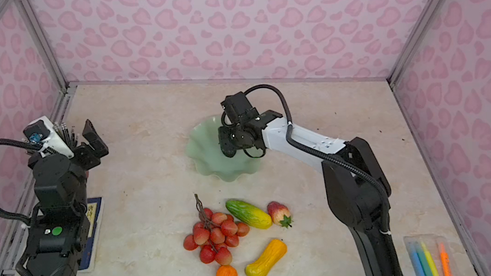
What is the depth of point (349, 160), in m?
0.623
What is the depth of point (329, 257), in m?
0.853
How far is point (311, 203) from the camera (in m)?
0.938
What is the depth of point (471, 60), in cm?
91.3
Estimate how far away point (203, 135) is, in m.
1.046
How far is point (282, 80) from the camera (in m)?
1.263
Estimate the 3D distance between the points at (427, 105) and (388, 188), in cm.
65.7
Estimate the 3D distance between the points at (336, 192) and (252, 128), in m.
0.232
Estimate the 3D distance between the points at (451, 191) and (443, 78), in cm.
33.0
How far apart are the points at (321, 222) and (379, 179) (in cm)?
35.2
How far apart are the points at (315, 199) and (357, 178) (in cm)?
36.2
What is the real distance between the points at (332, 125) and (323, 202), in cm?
27.4
